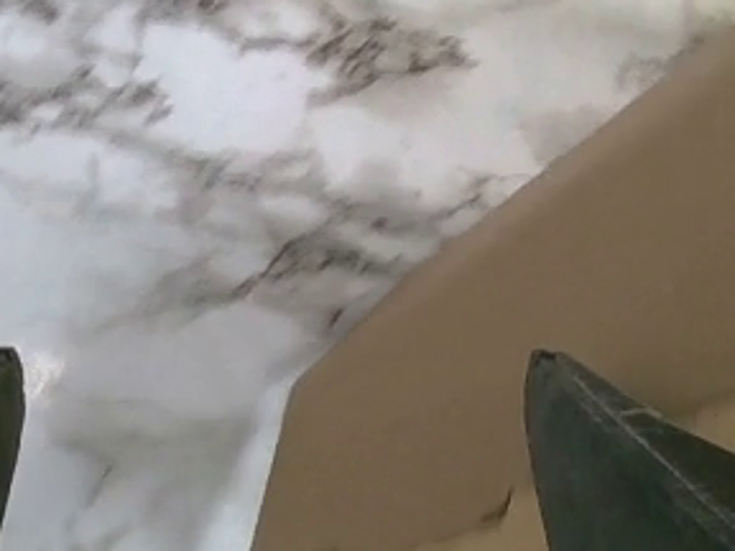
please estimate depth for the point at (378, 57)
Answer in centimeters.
about 33.9 cm
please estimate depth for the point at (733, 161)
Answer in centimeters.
about 16.8 cm
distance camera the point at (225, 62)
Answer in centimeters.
about 30.5 cm
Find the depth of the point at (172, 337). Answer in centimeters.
about 27.8 cm
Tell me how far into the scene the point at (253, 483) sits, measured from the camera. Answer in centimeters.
about 28.4 cm
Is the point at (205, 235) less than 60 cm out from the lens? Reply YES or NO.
YES
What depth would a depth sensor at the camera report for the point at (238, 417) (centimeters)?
about 28.5 cm
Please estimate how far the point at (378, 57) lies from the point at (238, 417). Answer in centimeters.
about 13.3 cm
